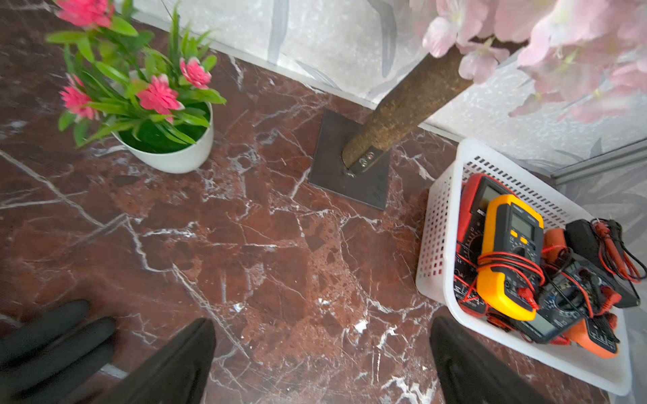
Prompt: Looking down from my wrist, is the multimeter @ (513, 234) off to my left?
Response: No

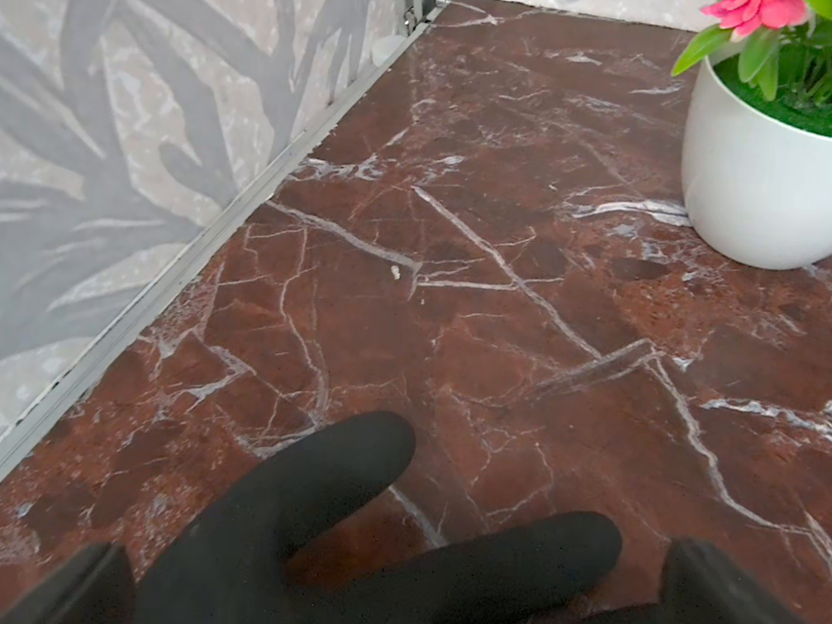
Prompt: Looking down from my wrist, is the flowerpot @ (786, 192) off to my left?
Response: No

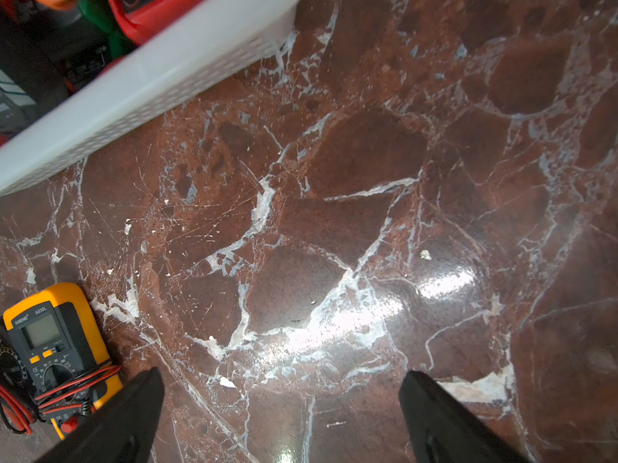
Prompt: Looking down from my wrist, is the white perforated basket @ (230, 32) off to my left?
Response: Yes

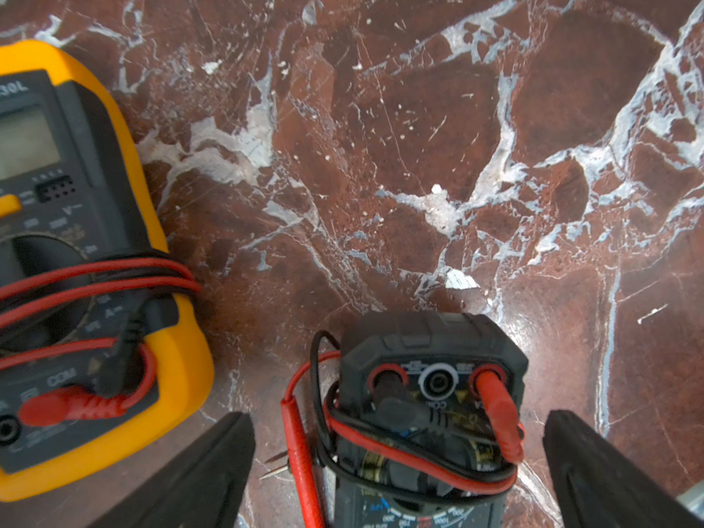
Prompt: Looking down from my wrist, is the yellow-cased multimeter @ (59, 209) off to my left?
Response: Yes

